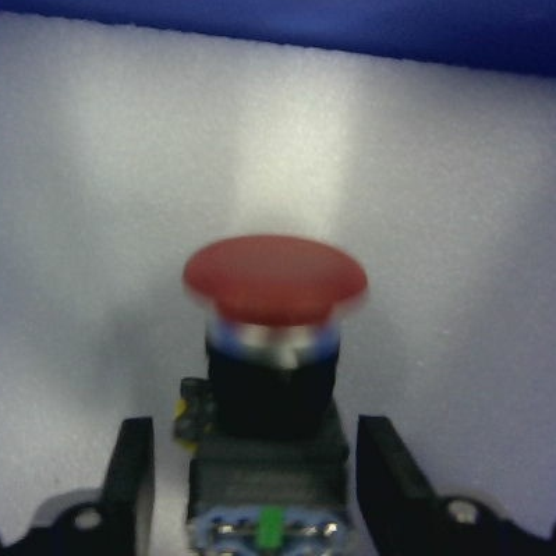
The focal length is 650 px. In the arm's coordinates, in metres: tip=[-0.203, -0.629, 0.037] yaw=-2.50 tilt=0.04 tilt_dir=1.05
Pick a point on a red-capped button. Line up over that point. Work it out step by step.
Red-capped button: at (269, 280)
Going straight down, the gripper lands at: (253, 454)
Gap right in the picture ~ 0.004 m
Gap up in the picture ~ 0.046 m
Picture right, in the arm's axes = (cos(yaw), sin(yaw)) = (cos(-2.50), sin(-2.50)) = (-0.801, -0.598)
Picture up, in the arm's axes = (-sin(yaw), cos(yaw)) = (0.598, -0.801)
Move = gap right * picture right + gap up * picture up = 0.004 * (-0.801, -0.598) + 0.046 * (0.598, -0.801) = (0.024, -0.039) m
Goal = tip + move = (-0.203, -0.629) + (0.024, -0.039) = (-0.179, -0.668) m
Distance to move = sqrt(0.024**2 + (-0.039)**2) = 0.046 m
Lined up before moving (within 0.02 m)? 0.046 >= 0.02, so no
